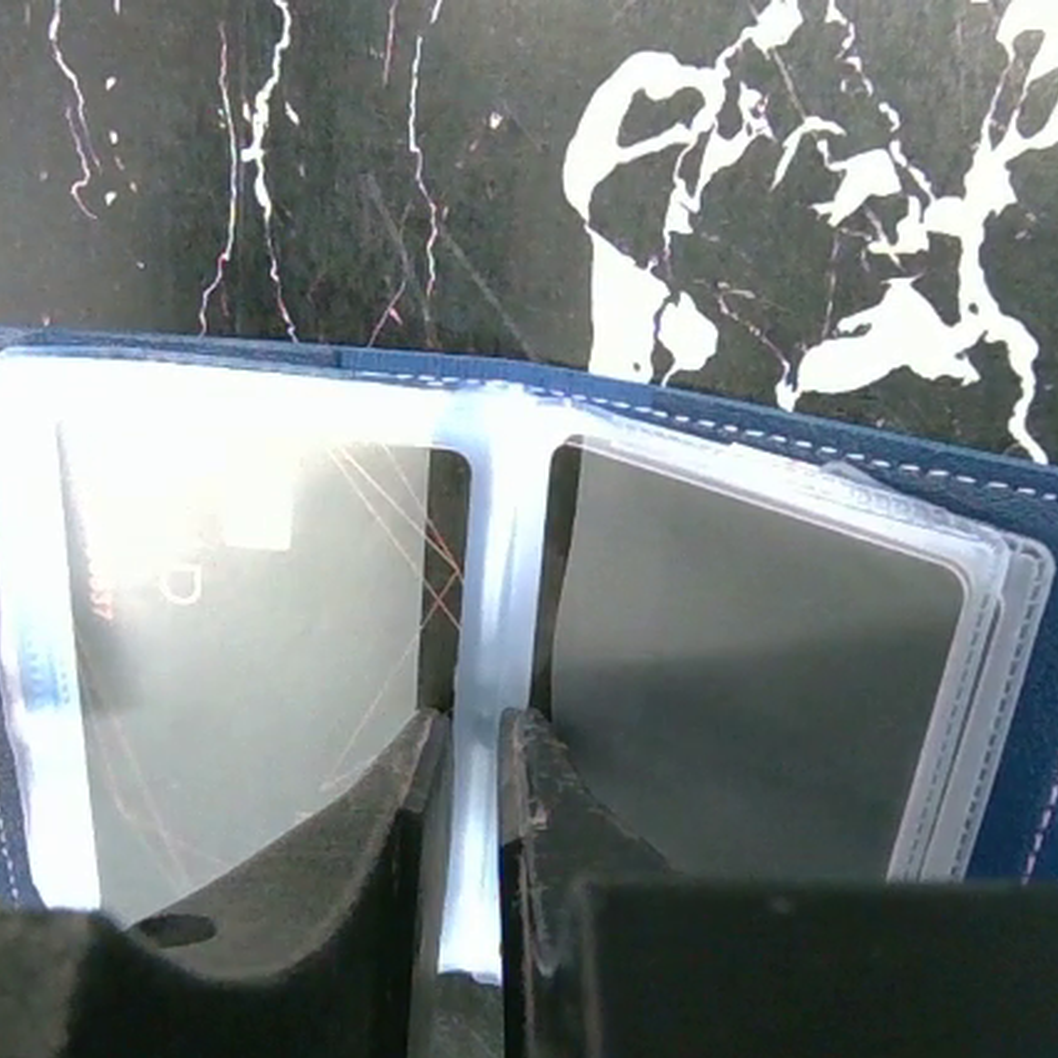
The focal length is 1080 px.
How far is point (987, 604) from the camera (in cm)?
11.1
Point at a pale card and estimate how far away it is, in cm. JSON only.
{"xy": [219, 656], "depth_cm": 15.4}
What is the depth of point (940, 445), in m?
0.115
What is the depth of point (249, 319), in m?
0.163
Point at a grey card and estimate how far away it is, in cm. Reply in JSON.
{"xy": [748, 684], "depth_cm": 12.6}
